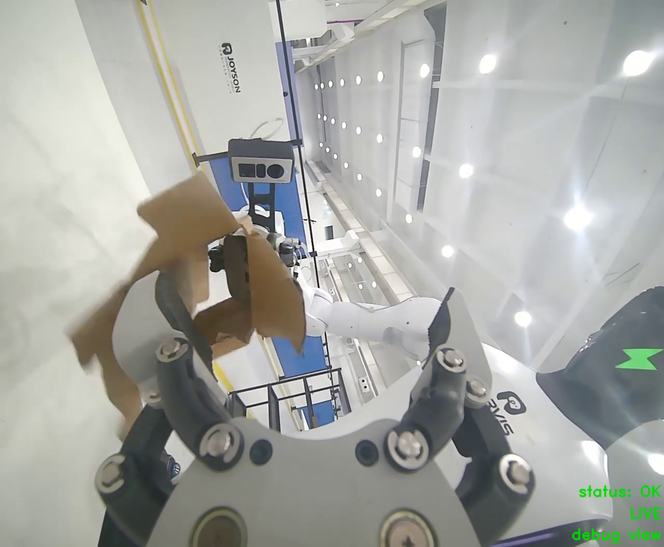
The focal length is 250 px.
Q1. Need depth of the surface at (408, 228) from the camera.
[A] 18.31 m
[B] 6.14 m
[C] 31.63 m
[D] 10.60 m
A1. B

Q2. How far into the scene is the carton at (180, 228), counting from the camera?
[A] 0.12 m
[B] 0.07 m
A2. A

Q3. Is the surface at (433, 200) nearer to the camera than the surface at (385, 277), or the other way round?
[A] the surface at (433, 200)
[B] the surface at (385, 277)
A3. A

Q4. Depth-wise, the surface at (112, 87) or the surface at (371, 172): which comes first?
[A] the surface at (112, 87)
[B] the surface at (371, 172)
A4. A

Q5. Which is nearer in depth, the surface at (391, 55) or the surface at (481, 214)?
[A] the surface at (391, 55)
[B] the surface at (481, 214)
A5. B

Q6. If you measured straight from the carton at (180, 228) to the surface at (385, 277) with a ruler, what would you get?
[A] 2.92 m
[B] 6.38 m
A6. B

